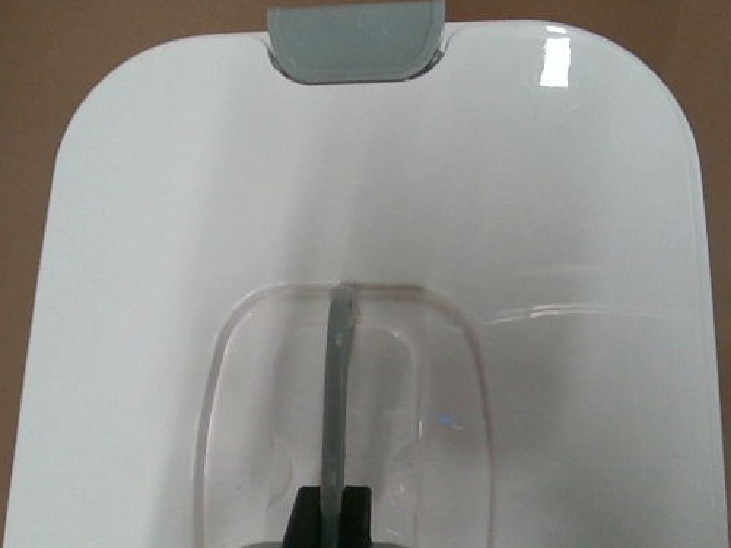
Operator: Need depth of pixel (390, 384) from the camera.
Robot: 18.4 centimeters.
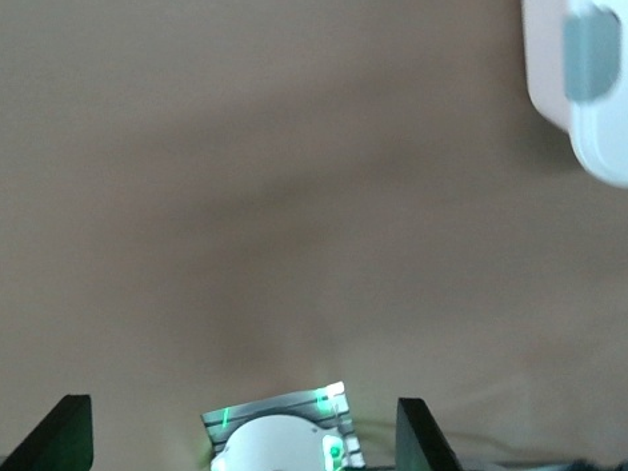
Operator: Need depth of pixel (492, 346) from the camera.
Robot: 64.2 centimeters.
